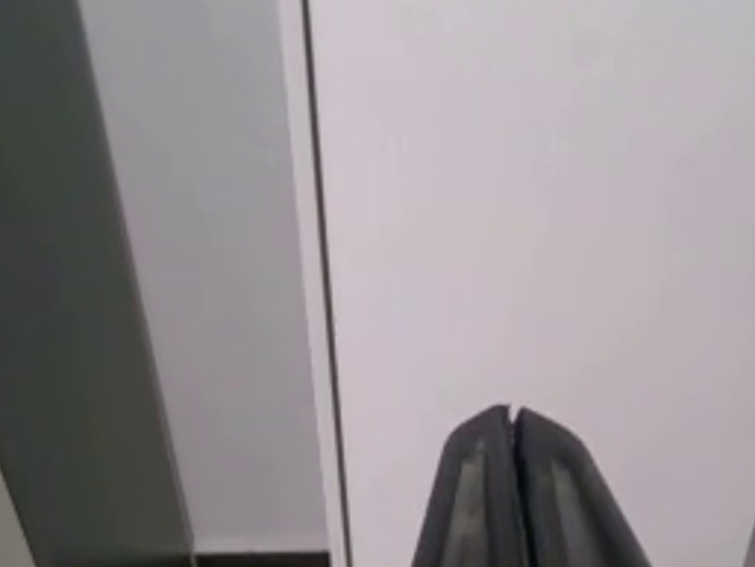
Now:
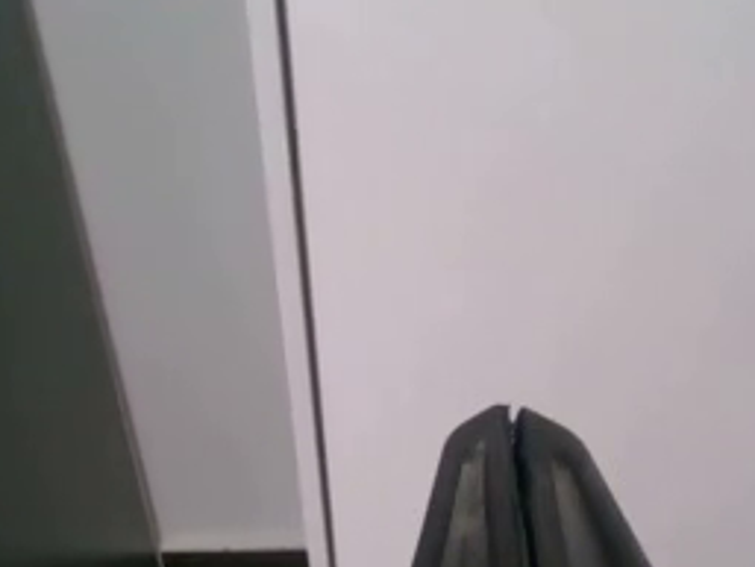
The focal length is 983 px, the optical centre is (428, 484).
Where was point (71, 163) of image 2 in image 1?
[128, 226]
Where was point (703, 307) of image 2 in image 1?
[637, 364]
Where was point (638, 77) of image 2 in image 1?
[580, 201]
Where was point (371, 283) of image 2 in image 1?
[381, 347]
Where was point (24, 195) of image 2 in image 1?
[94, 259]
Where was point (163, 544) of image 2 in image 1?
[196, 547]
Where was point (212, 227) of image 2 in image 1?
[245, 278]
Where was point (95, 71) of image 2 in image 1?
[150, 153]
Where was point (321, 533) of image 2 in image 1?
[340, 534]
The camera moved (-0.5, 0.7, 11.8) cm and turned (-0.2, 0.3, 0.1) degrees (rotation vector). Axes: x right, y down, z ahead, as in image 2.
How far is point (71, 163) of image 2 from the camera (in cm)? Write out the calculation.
Same point in image 1: (128, 226)
Lens distortion: small
With the camera's turn undone = (128, 226) rotated by (0.2, -0.3, -0.1) degrees = (122, 222)
Disparity in y = 222 - 163 = 59 px
Pixels from centre = 222 - 484 = -262 px
Depth = (focal length * move down - pixels from centre * move ahead) / disparity = (983 * 0.7 - (-262) * 11.8) / 59 = (688.1 - (-3091.6)) / 59 = 3779.7 / 59 = 64.1 cm
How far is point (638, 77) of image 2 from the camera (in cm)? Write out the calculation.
Same point in image 1: (580, 201)
Lens distortion: small
With the camera's turn undone = (580, 201) rotated by (0.2, -0.3, -0.1) degrees = (574, 197)
Disparity in y = 197 - 77 = 120 px
Pixels from centre = 197 - 484 = -287 px
Depth = (focal length * move down - pixels from centre * move ahead) / disparity = (983 * 0.7 - (-287) * 11.8) / 120 = (688.1 - (-3386.6)) / 120 = 4074.7 / 120 = 34.0 cm
